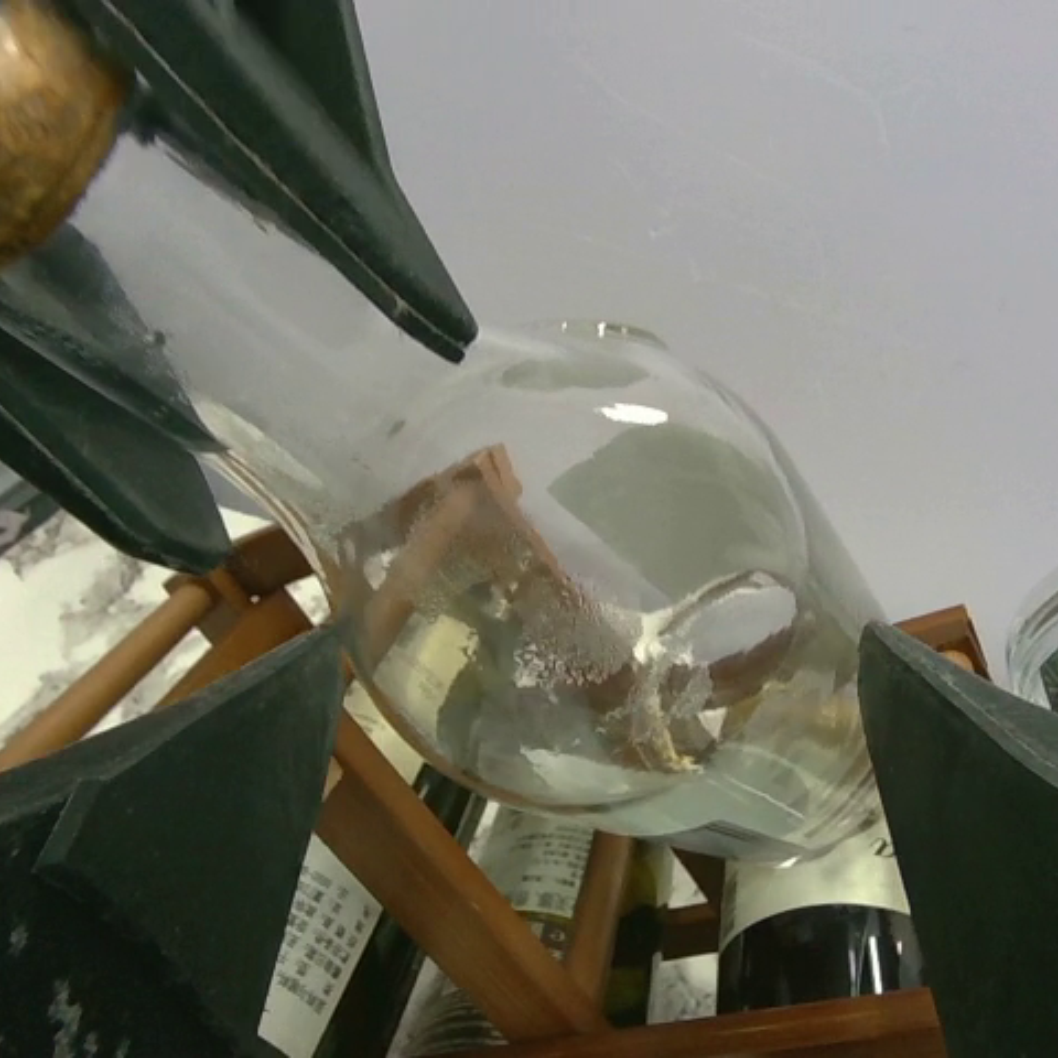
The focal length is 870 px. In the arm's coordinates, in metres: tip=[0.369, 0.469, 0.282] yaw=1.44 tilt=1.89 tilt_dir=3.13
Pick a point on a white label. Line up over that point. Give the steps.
White label: pixel (856, 871)
Where the gripper would land: (496, 904)
Gap right in the image ~ 0.097 m
Gap up in the image ~ 0.038 m
Image right, in the arm's axes = (cos(yaw), sin(yaw)) = (cos(1.44), sin(1.44)) = (0.130, 0.991)
Image up, in the arm's axes = (-sin(yaw), cos(yaw)) = (-0.991, 0.130)
Move = gap right * image right + gap up * image up = 0.097 * (0.130, 0.991) + 0.038 * (-0.991, 0.130) = (-0.025, 0.101) m
Target = tip + move = (0.369, 0.469) + (-0.025, 0.101) = (0.344, 0.570) m
Length of the move = sqrt((-0.025)**2 + 0.101**2) = 0.104 m
Lined up to begin with (within 0.02 m)? 0.104 >= 0.02, so no
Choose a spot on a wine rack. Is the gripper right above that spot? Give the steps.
Wine rack: pixel (543, 1001)
Where the gripper would land: (496, 904)
Gap right in the image ~ 0.017 m
Gap up in the image ~ -0.007 m
Image right, in the arm's axes = (cos(yaw), sin(yaw)) = (cos(1.44), sin(1.44)) = (0.130, 0.991)
Image up, in the arm's axes = (-sin(yaw), cos(yaw)) = (-0.991, 0.130)
Move = gap right * image right + gap up * image up = 0.017 * (0.130, 0.991) + (-0.007) * (-0.991, 0.130) = (0.009, 0.016) m
Target = tip + move = (0.369, 0.469) + (0.009, 0.016) = (0.378, 0.485) m
Length of the move = sqrt(0.009**2 + 0.016**2) = 0.018 m
Lined up (within 0.02 m)? 0.018 < 0.02, so yes
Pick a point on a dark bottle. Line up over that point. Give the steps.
Dark bottle: pixel (816, 926)
Where the gripper would land: (496, 904)
Gap right in the image ~ 0.088 m
Gap up in the image ~ 0.027 m, ignoring height (the point only appears below the landing spot because of the viewpoint)
Image right, in the arm's axes = (cos(yaw), sin(yaw)) = (cos(1.44), sin(1.44)) = (0.130, 0.991)
Image up, in the arm's axes = (-sin(yaw), cos(yaw)) = (-0.991, 0.130)
Move = gap right * image right + gap up * image up = 0.088 * (0.130, 0.991) + 0.027 * (-0.991, 0.130) = (-0.015, 0.091) m
Target = tip + move = (0.369, 0.469) + (-0.015, 0.091) = (0.354, 0.560) m
Length of the move = sqrt((-0.015)**2 + 0.091**2) = 0.092 m
Lined up to begin with (within 0.02 m)? 0.092 >= 0.02, so no
